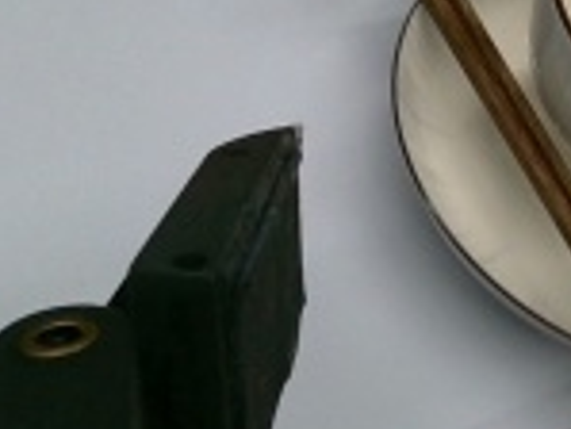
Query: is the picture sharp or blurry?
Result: a bit blurry
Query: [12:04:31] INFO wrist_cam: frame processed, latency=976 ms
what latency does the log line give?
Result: the log gives a latency of 976 ms.
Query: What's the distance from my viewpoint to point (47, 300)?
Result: 24.0 cm
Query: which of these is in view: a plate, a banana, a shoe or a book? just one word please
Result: plate
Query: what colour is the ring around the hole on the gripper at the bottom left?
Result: it's a brassy gold colour.
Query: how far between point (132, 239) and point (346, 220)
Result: 6.4 cm
